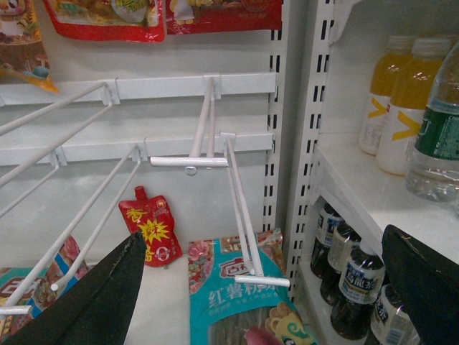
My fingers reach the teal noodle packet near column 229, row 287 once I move 0.8 inches to the left, 13.6 inches down and 10.4 inches forward.
